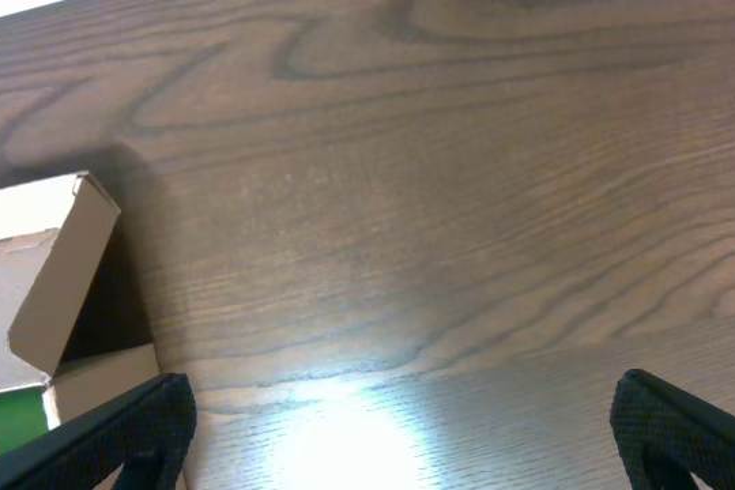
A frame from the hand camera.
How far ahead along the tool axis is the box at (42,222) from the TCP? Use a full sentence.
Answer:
Along where the gripper points, the separation between its tips and the box at (42,222) is 22.0 cm.
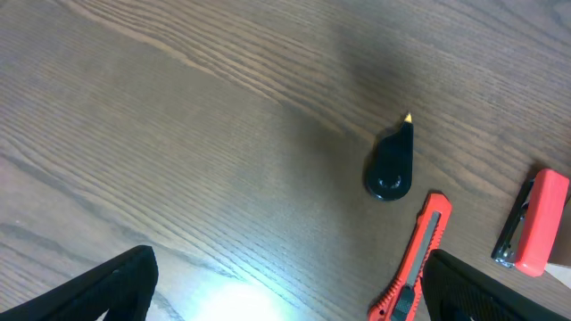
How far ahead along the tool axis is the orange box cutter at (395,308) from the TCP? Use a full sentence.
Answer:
Along where the gripper points, the separation between its tips and the orange box cutter at (395,308) is 11.3 cm.
